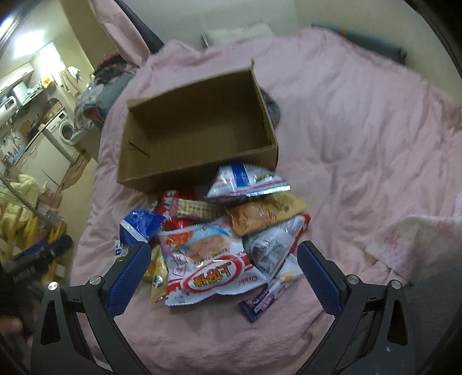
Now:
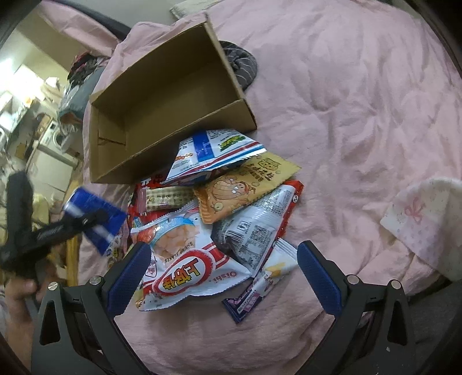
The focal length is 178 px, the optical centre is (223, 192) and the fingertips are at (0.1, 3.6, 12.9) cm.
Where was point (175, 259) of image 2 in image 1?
[207, 261]
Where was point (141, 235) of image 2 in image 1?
[173, 239]
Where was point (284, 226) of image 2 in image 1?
[295, 246]
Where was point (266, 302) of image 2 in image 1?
[277, 304]
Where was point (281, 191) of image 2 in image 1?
[295, 220]
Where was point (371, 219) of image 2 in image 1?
[358, 248]
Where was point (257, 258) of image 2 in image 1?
[273, 267]
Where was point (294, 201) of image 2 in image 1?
[303, 228]
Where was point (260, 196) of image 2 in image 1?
[279, 222]
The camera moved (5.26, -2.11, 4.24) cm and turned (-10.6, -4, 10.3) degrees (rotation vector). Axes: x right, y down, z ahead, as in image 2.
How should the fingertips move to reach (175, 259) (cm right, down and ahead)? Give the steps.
Same point in image 1: (207, 261)
Lens distortion: small
Without the rotation = (207, 261) rotated by (10.6, 4, -10.3) degrees = (229, 226)
Shift in x = 229 - 175 = 54 px
Pixels from centre = 229 - 223 = 6 px
Depth = (focal length * move right - pixels from centre * move ahead) / shift = (178 * 5.26 - 6 * 4.24) / 54 = (936.28 - 25.44) / 54 = 910.84 / 54 = 16.9 cm
Right of the camera: about -4.9 cm
Down from the camera: about 6.9 cm
Offset = (right, down, depth) - fingertips = (-4.9, 6.9, 16.9) - (0.1, 3.6, 12.9) = (-5.0, 3.3, 4.0) cm
Would closing now pinch that exact spot? no
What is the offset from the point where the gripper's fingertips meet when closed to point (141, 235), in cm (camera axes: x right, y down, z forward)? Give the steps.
Same point in image 1: (173, 239)
Lens distortion: too large to triangulate
Depth: about 18.2 cm
Right of the camera: about -9.3 cm
Down from the camera: about 4.9 cm
Offset = (right, down, depth) - fingertips = (-9.3, 4.9, 18.2) - (0.1, 3.6, 12.9) = (-9.4, 1.3, 5.3) cm
Would closing now pinch that exact spot? no
